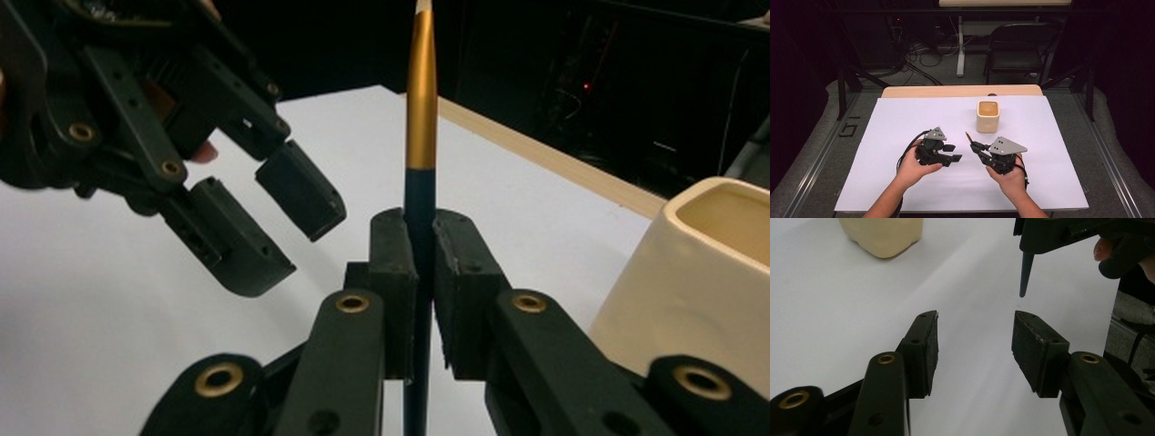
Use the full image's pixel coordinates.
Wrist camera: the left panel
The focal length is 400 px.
What's the depth of the spot at 276,280 in this frame, in centimeters?
13.3 cm
Along the viewing direction, how far away is the slim pen at 420,117, in centimeters?
8.8 cm
Give me the range from the camera to the spot at 547,65. Give it in centimeters.
147.3 cm
Let me know the depth of the spot at 604,259. Give it in centimeters.
32.9 cm
Find the real distance, not the image one, between the cup at 717,264 and the slim pen at 420,117. Give it in centimeters.
16.5 cm
Estimate the depth separation of the spot at 344,186 relative to the spot at 456,287. Give it in centimeters.
31.8 cm
distance from the spot at 547,65 to the spot at 456,287, in centimeters?
163.2 cm
The spot at 232,280 further away than the cup at 717,264?
No
